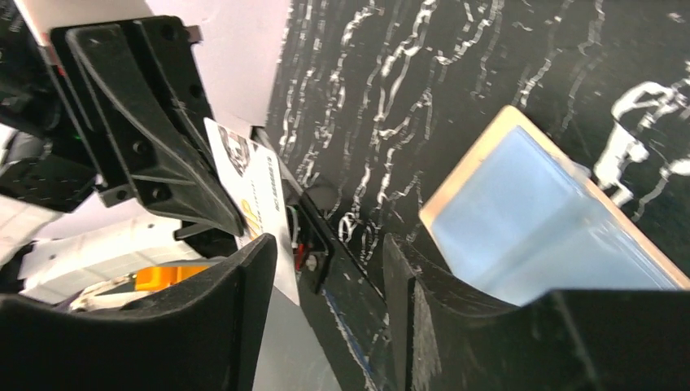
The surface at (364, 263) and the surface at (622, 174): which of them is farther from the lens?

the surface at (364, 263)

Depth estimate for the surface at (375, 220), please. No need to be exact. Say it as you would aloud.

thirty-four centimetres

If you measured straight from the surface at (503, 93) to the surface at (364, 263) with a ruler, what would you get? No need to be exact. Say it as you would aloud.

twenty centimetres

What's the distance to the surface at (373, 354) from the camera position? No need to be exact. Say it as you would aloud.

thirty-three centimetres

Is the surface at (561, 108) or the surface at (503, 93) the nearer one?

the surface at (561, 108)

